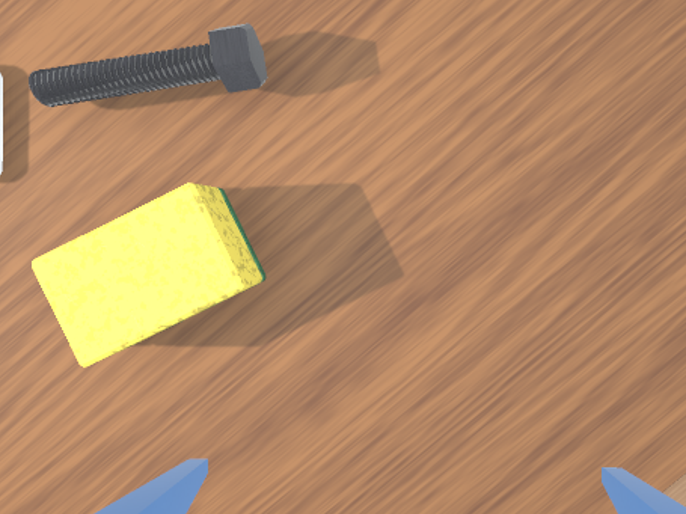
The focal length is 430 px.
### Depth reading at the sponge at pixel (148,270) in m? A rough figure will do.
Around 0.23 meters.

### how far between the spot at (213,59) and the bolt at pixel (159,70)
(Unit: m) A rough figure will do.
I get 0.03 meters.

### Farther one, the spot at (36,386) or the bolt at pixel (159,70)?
The spot at (36,386) is deeper.

